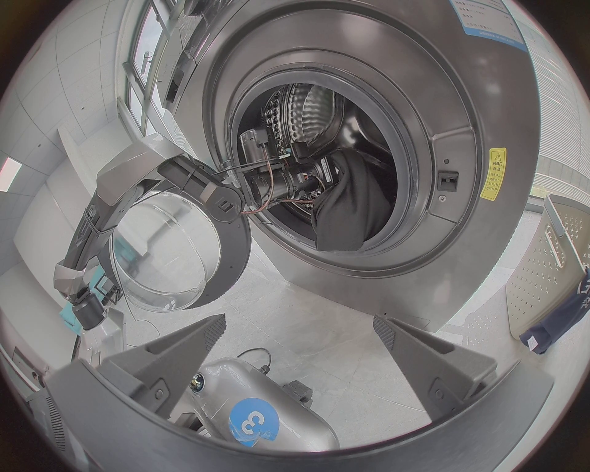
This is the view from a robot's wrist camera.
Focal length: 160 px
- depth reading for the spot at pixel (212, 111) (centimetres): 22.1
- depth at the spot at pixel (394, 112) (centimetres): 10.9
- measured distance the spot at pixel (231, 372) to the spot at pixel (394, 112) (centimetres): 52.8
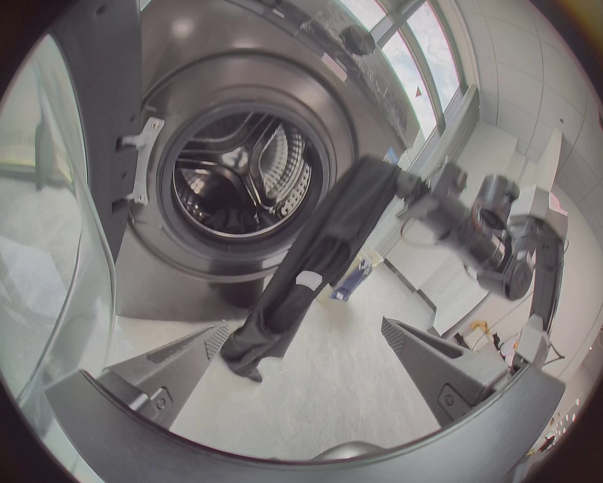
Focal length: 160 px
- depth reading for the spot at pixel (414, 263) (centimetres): 205.4
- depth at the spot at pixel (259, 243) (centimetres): 39.8
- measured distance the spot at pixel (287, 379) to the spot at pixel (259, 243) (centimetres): 46.9
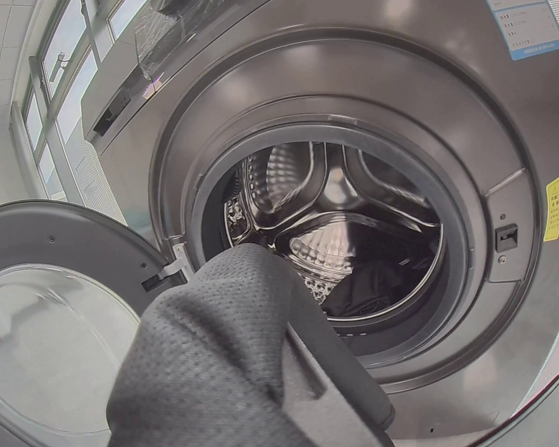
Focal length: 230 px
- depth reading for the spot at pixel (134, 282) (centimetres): 26.6
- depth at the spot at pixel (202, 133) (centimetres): 21.6
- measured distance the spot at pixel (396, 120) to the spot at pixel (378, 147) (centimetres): 2.5
